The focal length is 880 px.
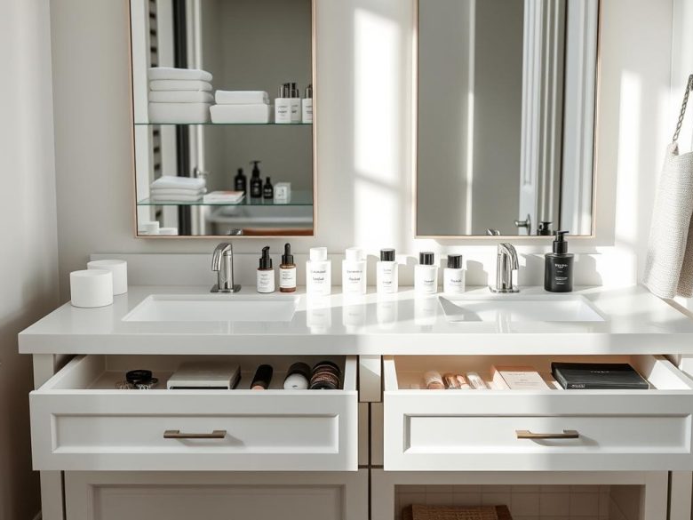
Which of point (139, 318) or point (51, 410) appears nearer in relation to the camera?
point (51, 410)

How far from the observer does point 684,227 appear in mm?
2162

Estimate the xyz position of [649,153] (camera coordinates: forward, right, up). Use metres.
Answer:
(2.49, 0.87, 0.31)

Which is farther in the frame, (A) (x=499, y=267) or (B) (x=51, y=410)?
(A) (x=499, y=267)

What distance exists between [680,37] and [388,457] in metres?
1.43

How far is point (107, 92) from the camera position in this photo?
2521 mm

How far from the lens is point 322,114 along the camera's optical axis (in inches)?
98.5

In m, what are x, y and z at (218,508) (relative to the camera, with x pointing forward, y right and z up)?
(2.04, -0.30, -0.58)

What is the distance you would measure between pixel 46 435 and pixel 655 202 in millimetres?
1656

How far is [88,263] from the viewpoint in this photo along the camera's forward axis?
2495 millimetres

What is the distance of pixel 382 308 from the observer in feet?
7.45

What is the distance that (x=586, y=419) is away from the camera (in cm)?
185

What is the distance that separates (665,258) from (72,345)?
1.47 meters

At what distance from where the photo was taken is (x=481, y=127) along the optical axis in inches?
96.6

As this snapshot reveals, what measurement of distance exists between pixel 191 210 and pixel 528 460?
121 centimetres

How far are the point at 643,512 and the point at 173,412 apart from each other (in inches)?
42.8

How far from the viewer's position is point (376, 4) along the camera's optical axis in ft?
8.08

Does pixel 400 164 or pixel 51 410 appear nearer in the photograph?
pixel 51 410

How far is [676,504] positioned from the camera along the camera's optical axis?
1980 mm

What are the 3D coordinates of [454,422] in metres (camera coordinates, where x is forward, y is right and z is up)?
(1.85, 0.23, -0.34)

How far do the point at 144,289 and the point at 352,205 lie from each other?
64 centimetres
